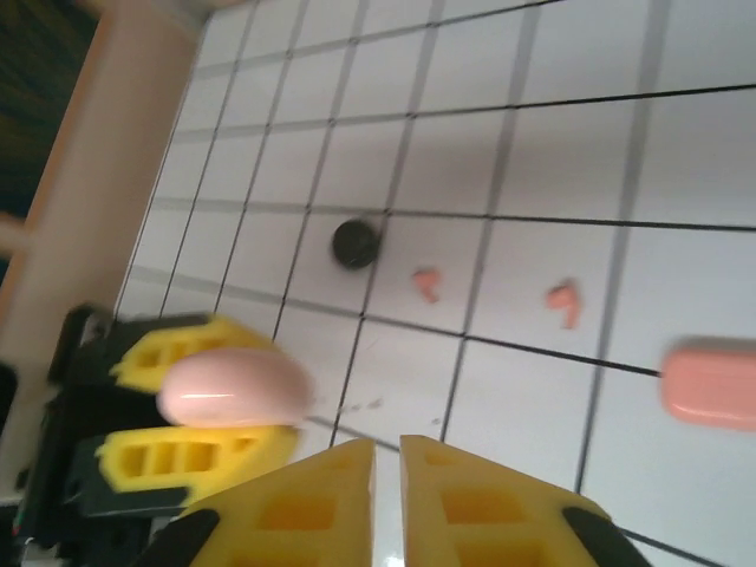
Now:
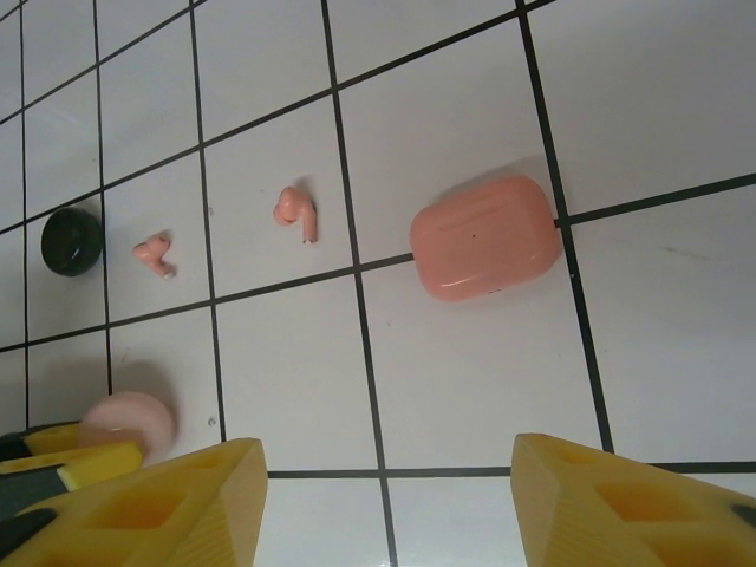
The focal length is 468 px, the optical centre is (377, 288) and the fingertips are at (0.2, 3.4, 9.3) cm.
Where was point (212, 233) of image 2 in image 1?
[479, 286]
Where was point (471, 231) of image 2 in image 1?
[722, 383]
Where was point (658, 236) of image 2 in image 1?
out of view
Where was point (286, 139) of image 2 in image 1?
[568, 244]
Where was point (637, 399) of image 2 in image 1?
out of view
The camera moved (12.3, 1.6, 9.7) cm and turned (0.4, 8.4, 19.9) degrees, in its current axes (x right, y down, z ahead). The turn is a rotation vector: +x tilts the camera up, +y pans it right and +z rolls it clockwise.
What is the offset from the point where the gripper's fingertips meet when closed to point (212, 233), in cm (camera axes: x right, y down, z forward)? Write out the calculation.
Match in image 1: (479, 286)
Lens distortion: small
With the camera's turn undone = (479, 286) rotated by (-0.4, -8.4, -19.9) degrees = (404, 267)
Disparity in x = 404 − 212 = 192 px
Pixels from centre = 404 − 377 = 27 px
Depth = (focal length × move right − pixels from centre × move ahead) ÷ disparity = (468 × 12.3 − 27 × 9.7) ÷ 192 = (5756.4 − 261.9) ÷ 192 = 5494.5 ÷ 192 = 28.6 cm
Right of the camera = (x − centre x) × depth ÷ focal length = (212 − 377) × 28.6 ÷ 468 = -10.1 cm
Down from the camera = (y − centre y) × depth ÷ focal length = (233 − 288) × 28.6 ÷ 468 = -3.4 cm
Offset = (right, down, depth) − fingertips = (-10.1, -3.4, 28.6) − (0.2, 3.4, 9.3) = (-10.3, -6.8, 19.3) cm
Between the fingers? no
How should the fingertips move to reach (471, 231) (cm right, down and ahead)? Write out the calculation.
Match in image 1: (722, 383)
Lens distortion: small
With the camera's turn undone = (722, 383) rotated by (-0.4, -8.4, -19.9) degrees = (638, 277)
Disparity in x = 638 − 471 = 167 px
Pixels from centre = 638 − 377 = 261 px
Depth = (focal length × move right − pixels from centre × move ahead) ÷ disparity = (468 × 12.3 − 261 × 9.7) ÷ 167 = (5756.4 − 2531.7) ÷ 167 = 3224.7 ÷ 167 = 19.3 cm
Right of the camera = (x − centre x) × depth ÷ focal length = (471 − 377) × 19.3 ÷ 468 = 3.9 cm
Down from the camera = (y − centre y) × depth ÷ focal length = (231 − 288) × 19.3 ÷ 468 = -2.4 cm
Offset = (right, down, depth) − fingertips = (3.9, -2.4, 19.3) − (0.2, 3.4, 9.3) = (3.7, -5.8, 10.0) cm
Between the fingers? no
